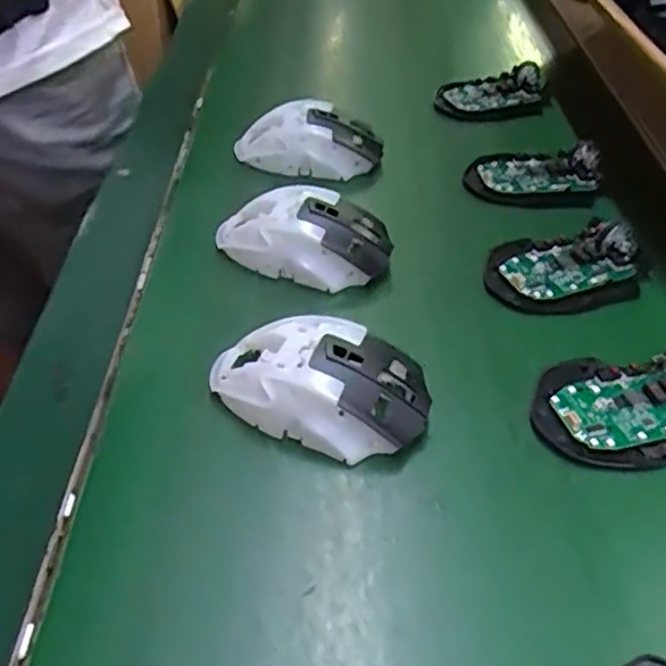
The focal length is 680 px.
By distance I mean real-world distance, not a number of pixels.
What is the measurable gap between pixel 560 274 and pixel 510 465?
158 mm

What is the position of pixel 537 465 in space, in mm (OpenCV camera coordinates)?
(102, 66, 337)

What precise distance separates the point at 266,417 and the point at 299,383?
24mm

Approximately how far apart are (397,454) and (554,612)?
98 millimetres

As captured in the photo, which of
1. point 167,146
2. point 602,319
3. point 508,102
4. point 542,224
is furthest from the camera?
point 508,102

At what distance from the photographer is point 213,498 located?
33.0cm

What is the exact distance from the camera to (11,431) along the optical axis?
0.33 m

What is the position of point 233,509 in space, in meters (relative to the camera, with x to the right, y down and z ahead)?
(-0.048, 0.085, 0.326)

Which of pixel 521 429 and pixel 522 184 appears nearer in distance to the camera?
pixel 521 429

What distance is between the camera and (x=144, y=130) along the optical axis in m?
0.54

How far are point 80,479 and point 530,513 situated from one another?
0.21 metres

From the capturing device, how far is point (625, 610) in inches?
11.13

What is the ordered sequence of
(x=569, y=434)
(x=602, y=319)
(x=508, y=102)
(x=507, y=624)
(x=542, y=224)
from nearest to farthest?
1. (x=507, y=624)
2. (x=569, y=434)
3. (x=602, y=319)
4. (x=542, y=224)
5. (x=508, y=102)

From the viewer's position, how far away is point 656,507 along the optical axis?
0.32 meters

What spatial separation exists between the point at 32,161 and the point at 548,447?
497 millimetres

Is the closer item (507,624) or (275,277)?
(507,624)

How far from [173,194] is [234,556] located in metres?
0.28

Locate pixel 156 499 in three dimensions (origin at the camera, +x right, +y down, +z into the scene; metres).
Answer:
(-0.086, 0.081, 0.331)

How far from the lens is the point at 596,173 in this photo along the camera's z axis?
0.53 m

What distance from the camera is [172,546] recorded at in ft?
1.03

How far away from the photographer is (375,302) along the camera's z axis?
16.53 inches

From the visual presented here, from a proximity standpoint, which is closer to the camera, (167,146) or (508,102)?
(167,146)

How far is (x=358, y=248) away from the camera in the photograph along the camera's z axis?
433 mm
